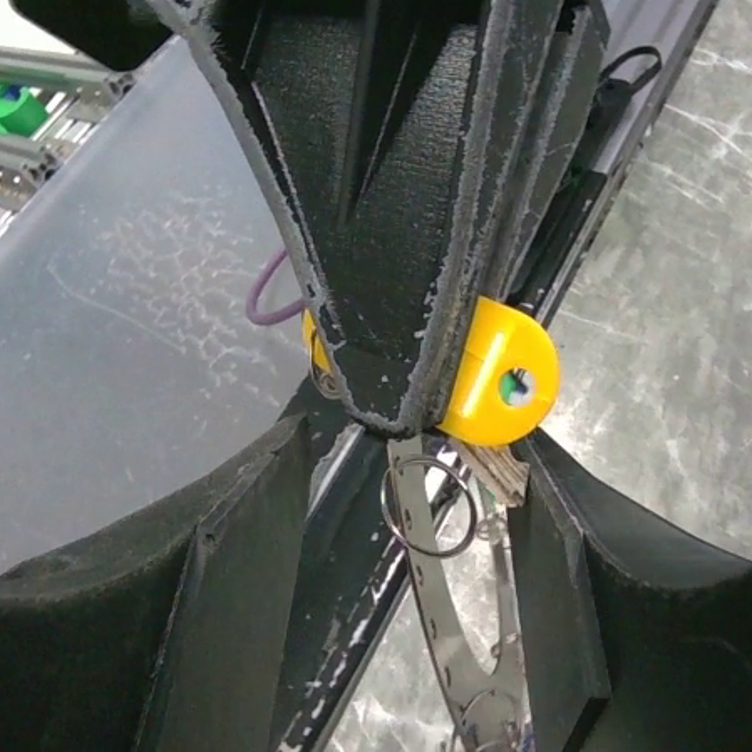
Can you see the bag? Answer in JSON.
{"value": false}
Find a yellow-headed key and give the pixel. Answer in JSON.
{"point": [499, 377]}
